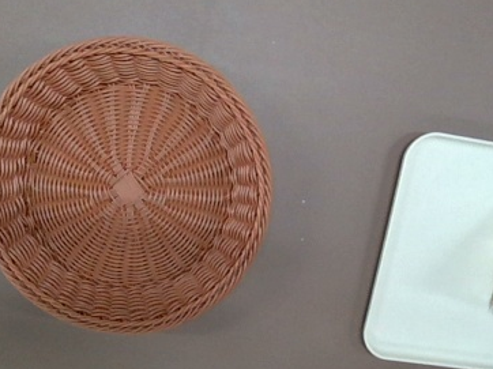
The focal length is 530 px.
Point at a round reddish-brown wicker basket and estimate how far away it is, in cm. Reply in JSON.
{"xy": [124, 168], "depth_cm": 55.7}
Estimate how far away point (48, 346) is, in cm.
60.6
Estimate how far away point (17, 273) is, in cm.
53.2
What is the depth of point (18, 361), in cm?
60.8
